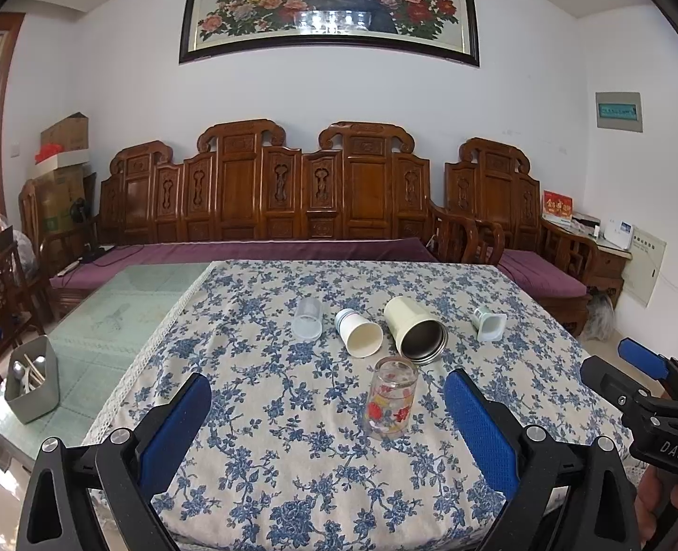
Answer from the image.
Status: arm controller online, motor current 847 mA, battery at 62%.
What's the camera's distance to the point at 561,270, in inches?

The depth is 51 inches.

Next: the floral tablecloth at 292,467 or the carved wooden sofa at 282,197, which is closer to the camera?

The floral tablecloth is closer to the camera.

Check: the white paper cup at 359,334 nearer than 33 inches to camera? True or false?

true

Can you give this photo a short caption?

Cups lying on a floral-covered table

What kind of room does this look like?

A living room

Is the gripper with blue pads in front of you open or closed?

Open

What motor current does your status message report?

The motor current is reported as 847 mA.

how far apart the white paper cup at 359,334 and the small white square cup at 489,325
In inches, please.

roughly 11 inches

